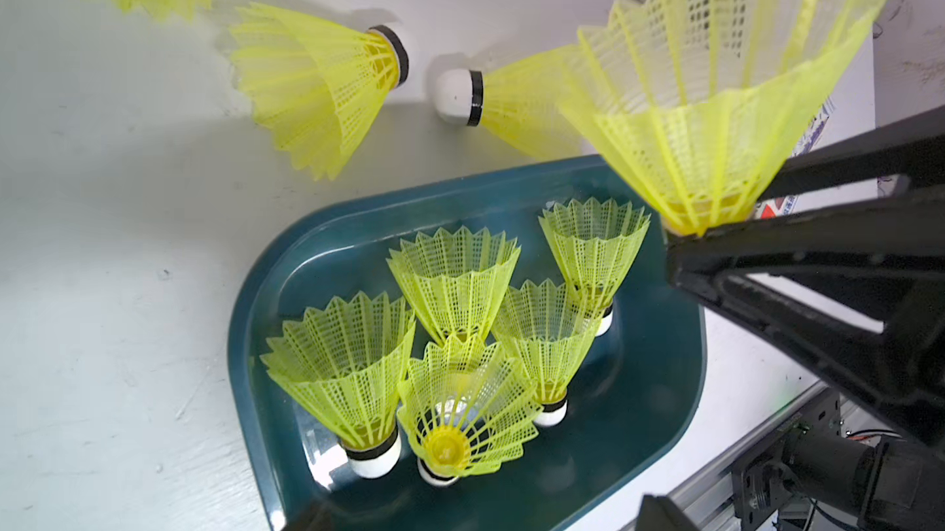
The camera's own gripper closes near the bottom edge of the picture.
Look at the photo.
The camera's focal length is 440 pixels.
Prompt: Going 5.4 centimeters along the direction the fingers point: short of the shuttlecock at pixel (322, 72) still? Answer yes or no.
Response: yes

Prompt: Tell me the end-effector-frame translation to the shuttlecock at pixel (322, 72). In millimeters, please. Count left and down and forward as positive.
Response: [61, -76, 111]

